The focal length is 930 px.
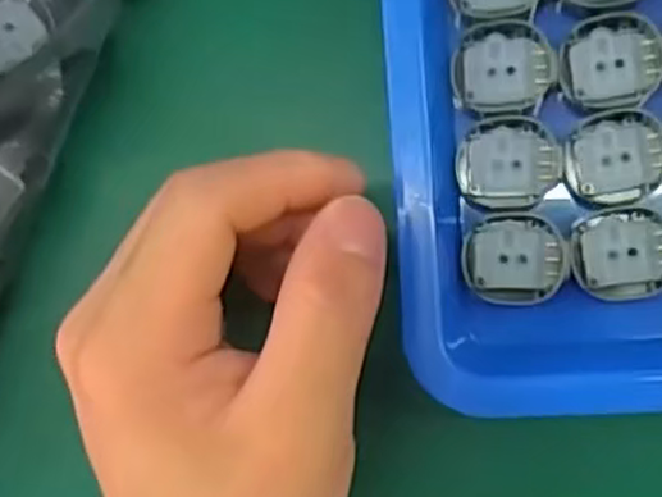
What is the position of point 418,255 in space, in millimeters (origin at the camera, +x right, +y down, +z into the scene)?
(24, 2, 252)

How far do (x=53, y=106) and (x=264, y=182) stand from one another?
3.43 inches

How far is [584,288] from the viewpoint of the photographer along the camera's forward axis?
256 mm

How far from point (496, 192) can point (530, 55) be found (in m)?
0.040

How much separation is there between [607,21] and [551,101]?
27 mm

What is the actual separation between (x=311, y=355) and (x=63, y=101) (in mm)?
118

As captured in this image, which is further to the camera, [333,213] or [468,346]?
[468,346]

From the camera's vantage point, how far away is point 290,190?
0.219 metres

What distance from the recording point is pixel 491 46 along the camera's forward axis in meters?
0.261

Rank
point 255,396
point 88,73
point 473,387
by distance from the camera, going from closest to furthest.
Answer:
point 255,396
point 473,387
point 88,73

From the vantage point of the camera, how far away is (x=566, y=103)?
0.848 ft

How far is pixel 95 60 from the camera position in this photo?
0.274 meters

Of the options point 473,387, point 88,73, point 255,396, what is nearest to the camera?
point 255,396

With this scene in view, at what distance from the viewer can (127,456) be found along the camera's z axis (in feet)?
0.685

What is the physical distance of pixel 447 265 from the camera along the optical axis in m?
0.255

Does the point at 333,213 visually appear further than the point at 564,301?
No

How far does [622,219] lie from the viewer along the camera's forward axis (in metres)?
0.257

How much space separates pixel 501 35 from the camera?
261 millimetres

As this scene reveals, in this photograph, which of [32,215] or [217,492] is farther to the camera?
[32,215]

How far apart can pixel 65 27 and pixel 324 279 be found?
11.7cm

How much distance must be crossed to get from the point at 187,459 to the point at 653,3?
0.570 feet

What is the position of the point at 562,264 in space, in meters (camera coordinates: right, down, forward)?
(0.064, 0.004, 0.257)

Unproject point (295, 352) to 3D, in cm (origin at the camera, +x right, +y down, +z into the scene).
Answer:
(-0.8, 2.3, 20.6)
